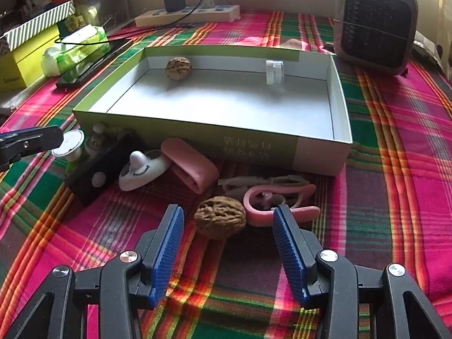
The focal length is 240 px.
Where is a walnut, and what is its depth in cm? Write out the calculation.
Pixel: (220, 216)
Edges: (194, 218), (245, 218)
Size in the image = 245 - 194 = 51 px
Real size ≈ 2.9 cm
Depth = focal length × real size / size in the image = 240 × 2.9 / 51 = 13.6 cm
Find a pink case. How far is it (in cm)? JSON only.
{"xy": [198, 172], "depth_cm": 15.4}
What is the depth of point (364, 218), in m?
0.140
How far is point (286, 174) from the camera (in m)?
0.171
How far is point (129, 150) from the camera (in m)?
0.180
